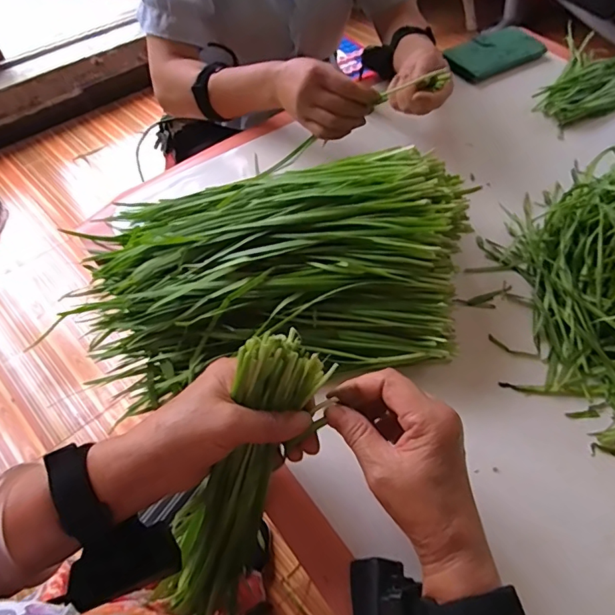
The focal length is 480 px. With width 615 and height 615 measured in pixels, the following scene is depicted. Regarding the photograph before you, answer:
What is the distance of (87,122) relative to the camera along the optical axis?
1.898 m

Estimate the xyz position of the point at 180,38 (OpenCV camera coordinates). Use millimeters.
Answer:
(-181, -385, 688)

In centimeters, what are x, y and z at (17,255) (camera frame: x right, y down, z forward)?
(-89.0, -16.1, 147.4)

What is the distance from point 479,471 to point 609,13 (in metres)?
2.379

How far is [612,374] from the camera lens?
426 millimetres

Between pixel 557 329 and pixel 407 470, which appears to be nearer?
pixel 407 470

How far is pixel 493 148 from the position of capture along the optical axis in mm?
638

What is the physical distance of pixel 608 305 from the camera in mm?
425

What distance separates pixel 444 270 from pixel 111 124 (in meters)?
1.906

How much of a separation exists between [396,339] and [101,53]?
1978 millimetres

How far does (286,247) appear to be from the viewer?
424mm

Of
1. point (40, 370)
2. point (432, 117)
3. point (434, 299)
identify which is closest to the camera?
point (434, 299)

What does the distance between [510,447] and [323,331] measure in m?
0.182

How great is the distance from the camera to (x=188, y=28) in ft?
2.243

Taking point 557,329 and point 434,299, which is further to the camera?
point 557,329

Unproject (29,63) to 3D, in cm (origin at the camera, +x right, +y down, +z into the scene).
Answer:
(-104.7, -91.8, 180.9)

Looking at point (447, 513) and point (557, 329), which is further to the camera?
point (557, 329)

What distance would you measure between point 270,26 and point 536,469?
725 mm

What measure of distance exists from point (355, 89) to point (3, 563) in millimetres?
513

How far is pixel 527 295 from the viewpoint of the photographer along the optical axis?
0.483 meters

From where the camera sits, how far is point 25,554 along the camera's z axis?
29.2cm

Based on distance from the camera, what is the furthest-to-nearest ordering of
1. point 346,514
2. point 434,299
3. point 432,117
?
1. point 432,117
2. point 434,299
3. point 346,514

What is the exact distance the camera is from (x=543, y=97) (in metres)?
0.688
